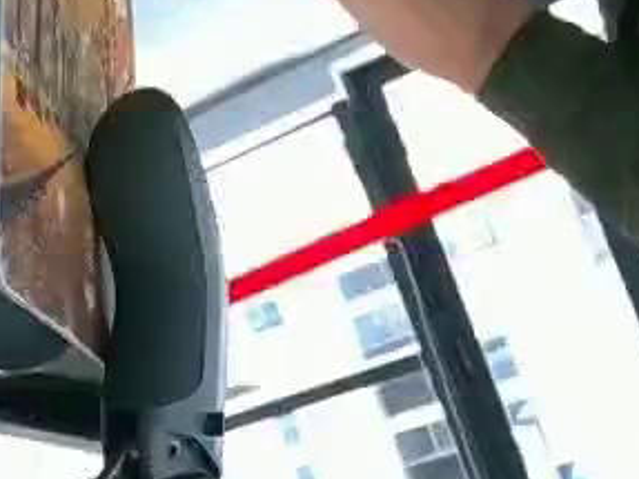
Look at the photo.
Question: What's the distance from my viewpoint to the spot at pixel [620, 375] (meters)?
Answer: I'd estimate 3.689 meters.

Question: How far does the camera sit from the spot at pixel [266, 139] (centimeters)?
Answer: Roughly 397.3 centimeters from the viewpoint.

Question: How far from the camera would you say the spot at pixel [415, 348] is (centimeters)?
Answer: Maybe 388.1 centimeters.

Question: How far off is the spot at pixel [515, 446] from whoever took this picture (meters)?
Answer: 3.725 meters.

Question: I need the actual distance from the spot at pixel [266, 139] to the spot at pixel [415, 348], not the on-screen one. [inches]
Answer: I get 40.3 inches.

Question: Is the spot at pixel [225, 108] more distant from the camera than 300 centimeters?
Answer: Yes.

